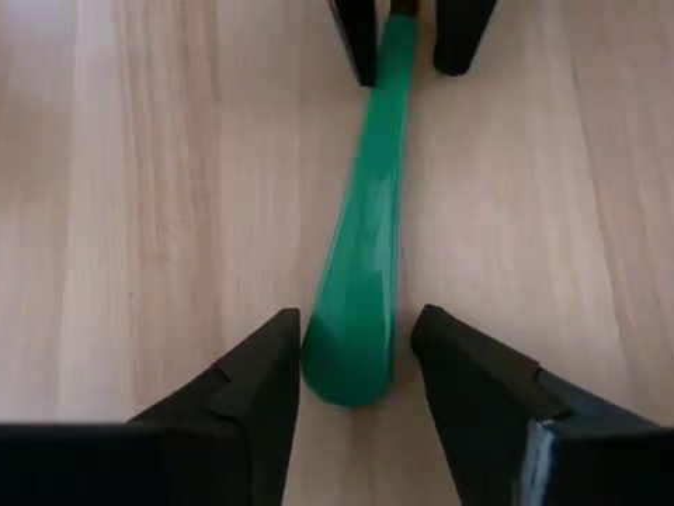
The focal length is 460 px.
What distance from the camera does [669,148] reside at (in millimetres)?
114

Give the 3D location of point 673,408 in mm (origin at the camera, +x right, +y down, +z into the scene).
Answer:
(74, 34, 104)

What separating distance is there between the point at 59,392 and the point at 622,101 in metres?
0.164

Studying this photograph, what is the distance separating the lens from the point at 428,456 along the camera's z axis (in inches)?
4.18

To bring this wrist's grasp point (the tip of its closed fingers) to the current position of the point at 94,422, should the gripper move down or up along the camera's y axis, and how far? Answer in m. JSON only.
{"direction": "down", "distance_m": 0.025}

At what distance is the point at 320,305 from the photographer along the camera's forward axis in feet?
0.355

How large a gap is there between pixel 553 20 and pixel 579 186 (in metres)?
0.046

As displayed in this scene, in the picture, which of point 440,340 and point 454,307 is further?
point 454,307

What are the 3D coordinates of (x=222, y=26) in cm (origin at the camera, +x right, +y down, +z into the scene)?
(-3.4, -6.6, 13.3)

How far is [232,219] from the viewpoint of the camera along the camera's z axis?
0.123 m

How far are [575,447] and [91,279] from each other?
0.391 ft

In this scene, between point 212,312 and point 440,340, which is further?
point 212,312

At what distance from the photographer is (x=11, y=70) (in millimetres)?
139

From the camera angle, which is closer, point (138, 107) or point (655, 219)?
point (655, 219)

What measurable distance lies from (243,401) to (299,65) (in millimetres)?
98

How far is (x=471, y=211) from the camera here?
0.116 meters

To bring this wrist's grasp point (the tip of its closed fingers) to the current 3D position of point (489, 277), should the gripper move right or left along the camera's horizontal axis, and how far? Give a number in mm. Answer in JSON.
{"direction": "right", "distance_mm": 30}

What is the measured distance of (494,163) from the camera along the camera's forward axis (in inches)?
4.63

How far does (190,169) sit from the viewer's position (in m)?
0.127

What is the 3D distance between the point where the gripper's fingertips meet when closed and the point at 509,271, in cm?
3.8

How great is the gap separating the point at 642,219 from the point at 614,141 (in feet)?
0.067

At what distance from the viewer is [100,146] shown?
131mm

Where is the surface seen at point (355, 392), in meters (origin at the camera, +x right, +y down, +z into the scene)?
(0.004, 0.031, 0.104)

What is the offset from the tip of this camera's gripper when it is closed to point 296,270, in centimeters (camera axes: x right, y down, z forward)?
(-1.7, -1.4, 0.9)
